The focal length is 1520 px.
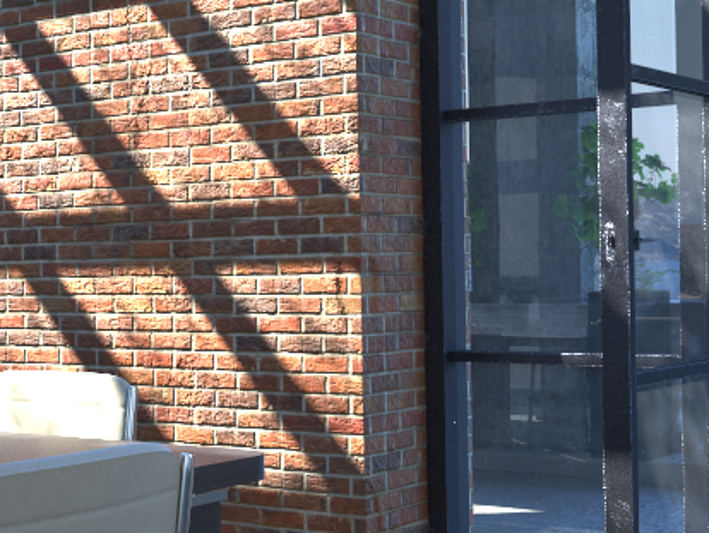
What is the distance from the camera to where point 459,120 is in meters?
5.30

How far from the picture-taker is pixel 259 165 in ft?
17.0

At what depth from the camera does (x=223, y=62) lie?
5273mm

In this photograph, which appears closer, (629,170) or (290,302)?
(629,170)

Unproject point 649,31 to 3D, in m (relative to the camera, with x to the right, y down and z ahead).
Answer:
(0.82, -0.66, 4.32)

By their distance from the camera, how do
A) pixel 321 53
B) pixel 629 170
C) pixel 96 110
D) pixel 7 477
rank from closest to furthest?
pixel 7 477 < pixel 629 170 < pixel 321 53 < pixel 96 110

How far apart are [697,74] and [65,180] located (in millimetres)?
2386

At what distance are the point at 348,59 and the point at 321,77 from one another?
4.7 inches

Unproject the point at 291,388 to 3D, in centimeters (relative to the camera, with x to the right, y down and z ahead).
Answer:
(-21, 41, 513)

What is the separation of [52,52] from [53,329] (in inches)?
41.7

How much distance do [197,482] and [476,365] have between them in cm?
257

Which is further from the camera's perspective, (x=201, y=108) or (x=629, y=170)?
(x=201, y=108)

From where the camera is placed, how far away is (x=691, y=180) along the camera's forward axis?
4.56 m

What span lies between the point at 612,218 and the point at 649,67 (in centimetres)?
47

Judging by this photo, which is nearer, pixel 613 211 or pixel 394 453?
pixel 613 211

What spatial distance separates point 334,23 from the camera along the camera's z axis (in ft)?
16.4

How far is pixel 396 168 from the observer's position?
5164mm

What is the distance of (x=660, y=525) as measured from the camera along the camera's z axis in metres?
4.33

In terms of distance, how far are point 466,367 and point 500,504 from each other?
481 mm

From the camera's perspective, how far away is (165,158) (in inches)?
214

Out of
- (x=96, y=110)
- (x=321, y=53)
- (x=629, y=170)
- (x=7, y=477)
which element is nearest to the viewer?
(x=7, y=477)

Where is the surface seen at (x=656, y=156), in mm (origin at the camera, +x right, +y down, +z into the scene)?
(847, -309, 4348)

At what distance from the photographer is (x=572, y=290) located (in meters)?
5.09
